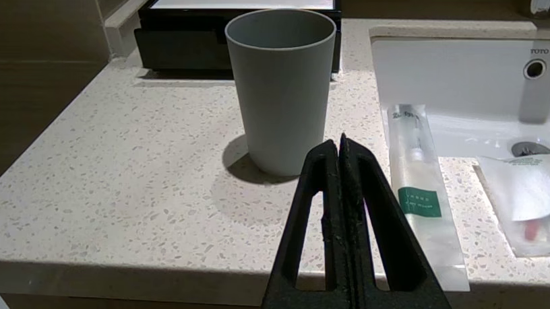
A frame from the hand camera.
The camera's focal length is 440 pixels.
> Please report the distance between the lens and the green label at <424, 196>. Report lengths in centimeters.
It's about 30.9 centimeters away.
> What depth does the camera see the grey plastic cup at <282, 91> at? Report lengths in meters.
Around 0.303 meters.
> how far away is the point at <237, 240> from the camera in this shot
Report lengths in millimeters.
Maybe 298 millimeters.
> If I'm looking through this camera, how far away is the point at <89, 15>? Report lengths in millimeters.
About 520 millimeters from the camera.
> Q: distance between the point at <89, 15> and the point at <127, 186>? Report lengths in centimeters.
26.7 centimeters or so.
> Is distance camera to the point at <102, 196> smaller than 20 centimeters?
No.
